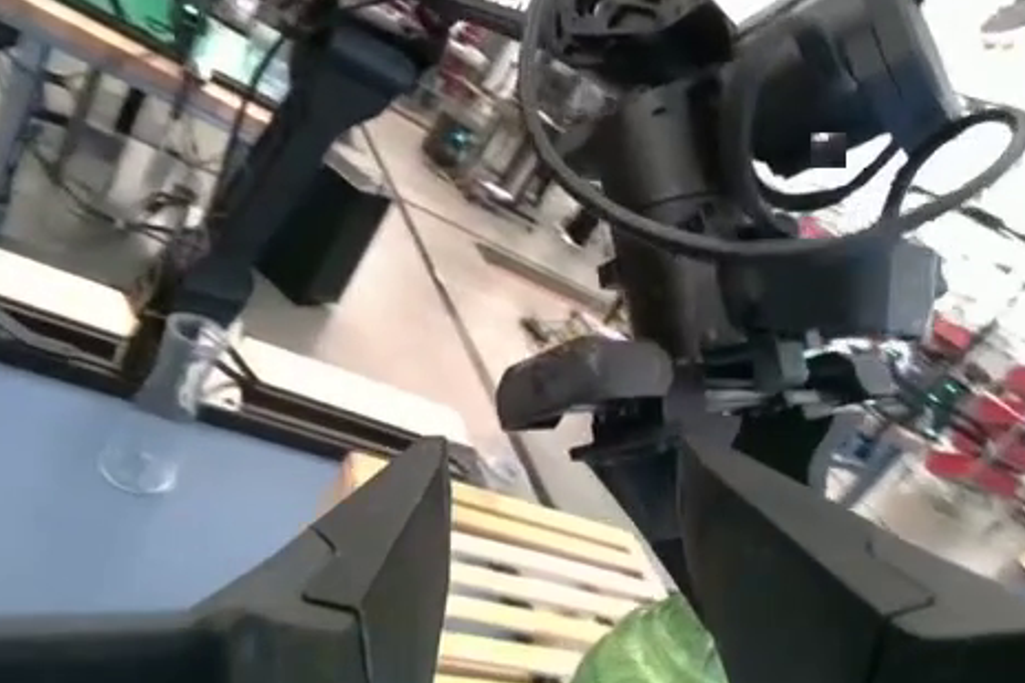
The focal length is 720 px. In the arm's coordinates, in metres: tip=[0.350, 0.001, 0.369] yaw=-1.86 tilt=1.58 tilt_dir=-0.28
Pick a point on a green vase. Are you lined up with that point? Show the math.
Green vase: at (657, 675)
Where the gripper would land if lowered vertically: below the image
Offset right in the image ~ 0.123 m
Offset up in the image ~ 0.118 m
Image right, in the arm's axes = (cos(yaw), sin(yaw)) = (cos(-1.86), sin(-1.86)) = (-0.285, -0.958)
Image up, in the arm's axes = (-sin(yaw), cos(yaw)) = (0.958, -0.285)
Move = offset right * image right + offset up * image up = 0.123 * (-0.285, -0.958) + 0.118 * (0.958, -0.285) = (0.078, -0.151) m
New position = tip + move = (0.350, 0.001) + (0.078, -0.151) = (0.428, -0.150) m
Length of the move = sqrt(0.078**2 + (-0.151)**2) = 0.170 m
Lined up (within 0.02 m)? 0.170 >= 0.02, so no
